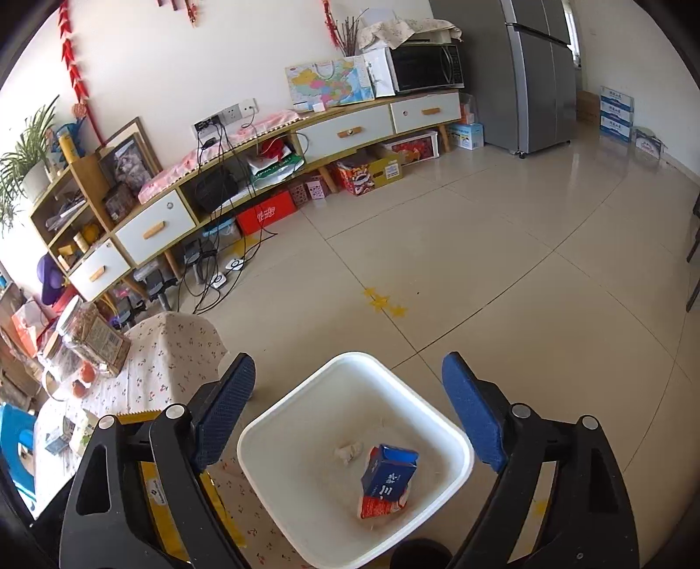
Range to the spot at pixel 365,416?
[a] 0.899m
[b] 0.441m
[b] 0.441m
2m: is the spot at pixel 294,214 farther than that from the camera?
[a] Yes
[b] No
[b] No
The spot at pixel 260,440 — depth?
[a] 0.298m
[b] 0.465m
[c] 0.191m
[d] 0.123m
[a] 0.298m
